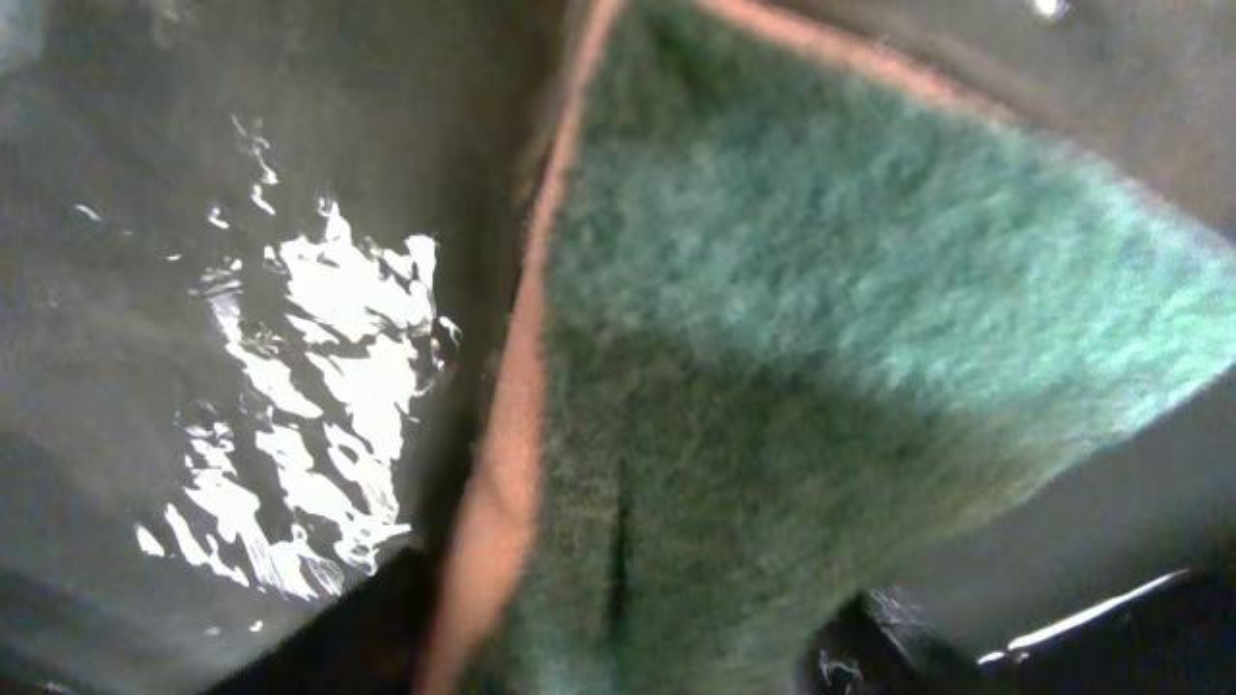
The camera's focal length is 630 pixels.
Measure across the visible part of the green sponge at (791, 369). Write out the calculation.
Physical size ≈ 7.9 cm
Opposite edges: (545, 341), (1161, 413)
Apparent size = sqrt((1161 - 545)^2 + (413 - 341)^2) = 620 px
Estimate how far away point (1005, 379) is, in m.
0.077
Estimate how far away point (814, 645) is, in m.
0.083
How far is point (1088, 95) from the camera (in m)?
0.061
